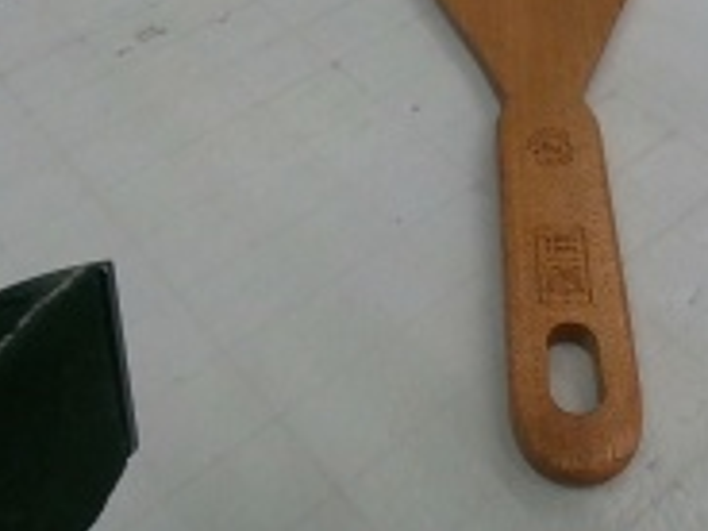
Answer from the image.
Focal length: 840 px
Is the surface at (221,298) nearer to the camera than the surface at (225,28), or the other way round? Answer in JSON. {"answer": "surface at (221,298)"}
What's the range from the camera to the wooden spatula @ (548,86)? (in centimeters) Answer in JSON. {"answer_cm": 20.5}
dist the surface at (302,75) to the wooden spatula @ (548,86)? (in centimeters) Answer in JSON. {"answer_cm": 6.7}
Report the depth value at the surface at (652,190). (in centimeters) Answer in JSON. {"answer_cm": 19.2}
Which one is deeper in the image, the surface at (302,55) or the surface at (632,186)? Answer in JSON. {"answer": "surface at (302,55)"}
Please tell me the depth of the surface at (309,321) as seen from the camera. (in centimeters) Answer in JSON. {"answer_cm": 18.0}
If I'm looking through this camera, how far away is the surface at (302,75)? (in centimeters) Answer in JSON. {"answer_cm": 22.8}
